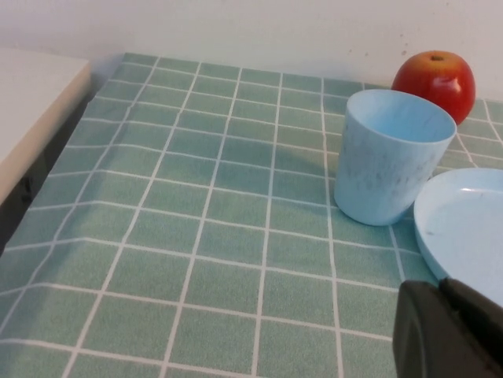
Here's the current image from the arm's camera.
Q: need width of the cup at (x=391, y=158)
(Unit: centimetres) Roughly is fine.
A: 7 cm wide.
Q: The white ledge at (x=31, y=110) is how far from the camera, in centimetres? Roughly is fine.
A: Around 46 cm.
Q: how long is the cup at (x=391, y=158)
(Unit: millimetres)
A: I make the cup at (x=391, y=158) about 107 mm.
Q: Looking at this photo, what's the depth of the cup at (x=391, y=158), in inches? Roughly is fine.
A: I'd say 13 in.
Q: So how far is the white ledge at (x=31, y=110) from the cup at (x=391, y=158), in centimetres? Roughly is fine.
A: My estimate is 34 cm.
